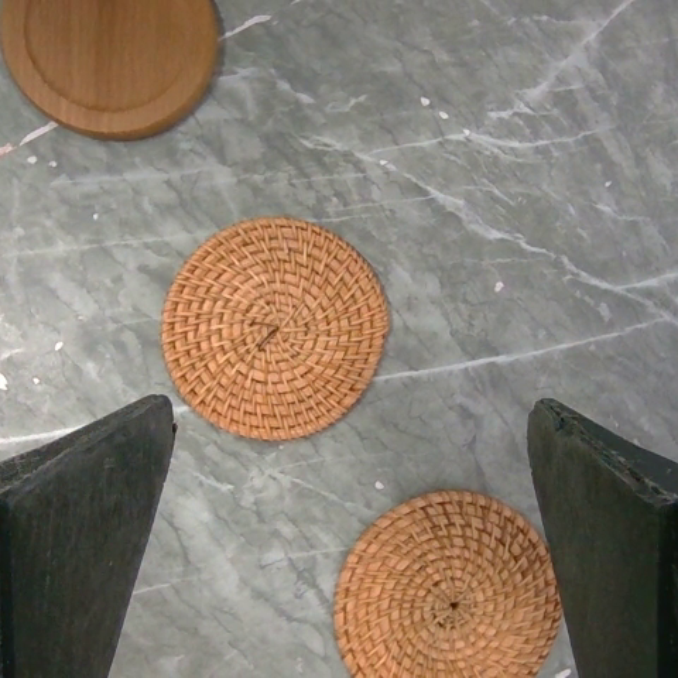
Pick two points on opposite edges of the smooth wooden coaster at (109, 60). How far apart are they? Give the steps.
Actual size ≈ 8.4 cm
Edge pixels: (10, 69), (213, 69)
Size in pixels = 213 - 10 = 203 px
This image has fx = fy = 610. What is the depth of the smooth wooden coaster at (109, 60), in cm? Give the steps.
Distance from the camera = focal length * actual size / size in pixels = 610 * 8.4 / 203 = 25.2 cm
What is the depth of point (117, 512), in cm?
11.9
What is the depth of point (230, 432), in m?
0.269
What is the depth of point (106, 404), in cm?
26.7
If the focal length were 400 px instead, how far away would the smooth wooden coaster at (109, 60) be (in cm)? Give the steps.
Distance from the camera = focal length * actual size / size in pixels = 400 * 8.4 / 203 = 16.6 cm
